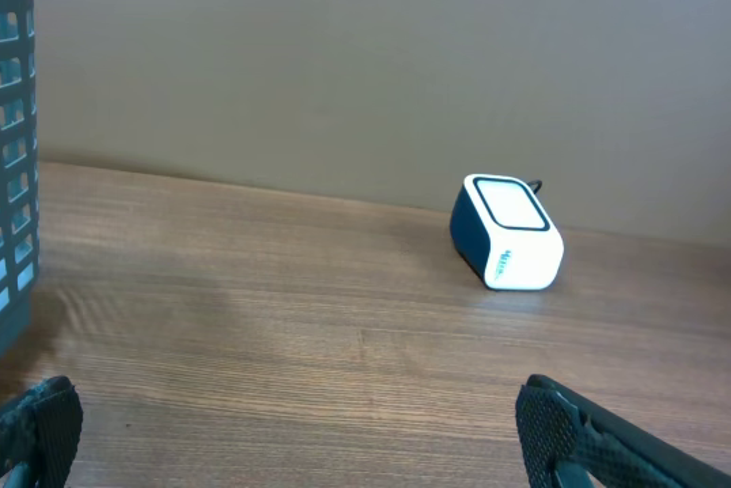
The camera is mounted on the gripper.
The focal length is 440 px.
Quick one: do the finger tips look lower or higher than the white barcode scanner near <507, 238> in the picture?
lower
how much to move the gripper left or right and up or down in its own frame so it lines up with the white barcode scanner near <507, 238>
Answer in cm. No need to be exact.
21 centimetres to the right / 12 centimetres down
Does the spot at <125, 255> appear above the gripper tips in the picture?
yes
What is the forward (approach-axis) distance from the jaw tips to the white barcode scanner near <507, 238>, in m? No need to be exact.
~0.34 metres
